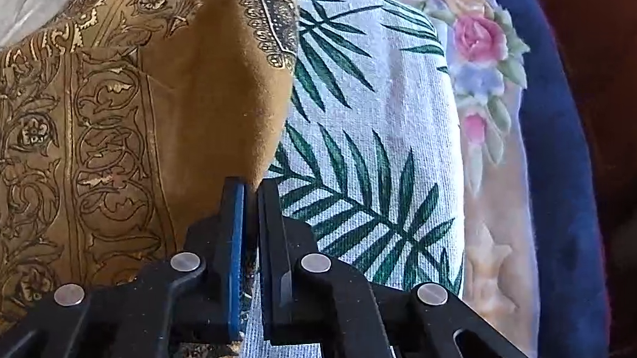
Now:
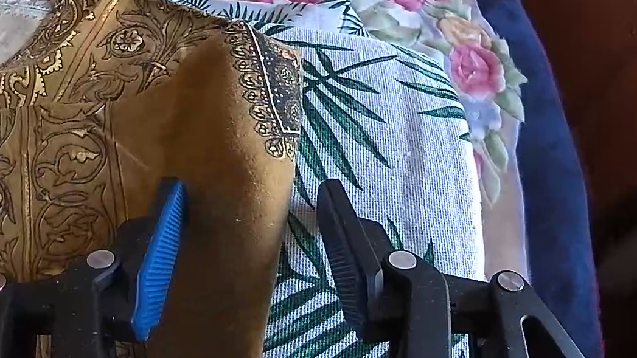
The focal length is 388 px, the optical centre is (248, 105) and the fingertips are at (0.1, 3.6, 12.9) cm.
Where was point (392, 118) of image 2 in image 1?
[376, 54]
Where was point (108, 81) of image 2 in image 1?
[137, 32]
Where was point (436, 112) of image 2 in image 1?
[416, 49]
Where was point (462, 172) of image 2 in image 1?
[439, 97]
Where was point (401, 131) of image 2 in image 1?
[384, 63]
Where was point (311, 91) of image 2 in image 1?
[307, 33]
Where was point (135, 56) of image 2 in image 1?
[160, 12]
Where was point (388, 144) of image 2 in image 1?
[373, 73]
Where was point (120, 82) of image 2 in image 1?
[148, 32]
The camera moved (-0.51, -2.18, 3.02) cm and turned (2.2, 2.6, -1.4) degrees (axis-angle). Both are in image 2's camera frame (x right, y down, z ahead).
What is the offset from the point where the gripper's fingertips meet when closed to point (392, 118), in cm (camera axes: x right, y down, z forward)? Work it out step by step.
Same point in image 1: (376, 54)
Lens distortion: too large to triangulate
Depth ≈ 15.7 cm
Right of the camera ≈ 6.1 cm
Down from the camera ≈ 0.6 cm
Offset = (right, down, depth) - fingertips = (6.1, 0.6, 15.7) - (0.1, 3.6, 12.9) = (6.0, -3.0, 2.8) cm
Between the fingers? no
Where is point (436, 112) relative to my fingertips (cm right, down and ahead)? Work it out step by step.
Same point in image 1: (416, 49)
Lens distortion: too large to triangulate
Depth ≈ 15.8 cm
Right of the camera ≈ 8.4 cm
Down from the camera ≈ 0.3 cm
Offset = (right, down, depth) - fingertips = (8.4, 0.3, 15.8) - (0.1, 3.6, 12.9) = (8.3, -3.3, 2.9) cm
Between the fingers? no
